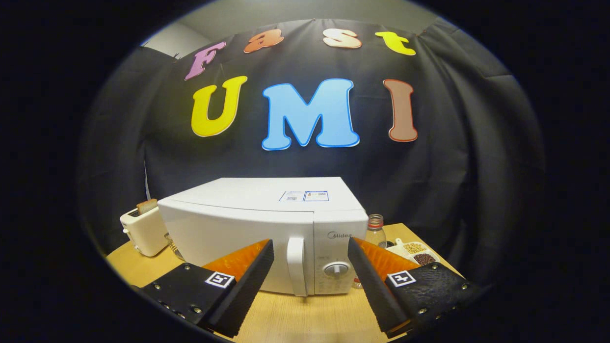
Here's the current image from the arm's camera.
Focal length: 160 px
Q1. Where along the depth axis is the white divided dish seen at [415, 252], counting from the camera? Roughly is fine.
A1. around 335 mm

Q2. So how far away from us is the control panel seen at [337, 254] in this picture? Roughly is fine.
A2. around 198 mm

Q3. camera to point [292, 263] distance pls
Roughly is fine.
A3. around 174 mm

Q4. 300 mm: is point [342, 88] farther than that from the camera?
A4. yes

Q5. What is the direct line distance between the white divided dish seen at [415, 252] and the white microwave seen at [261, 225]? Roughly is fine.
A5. around 455 mm

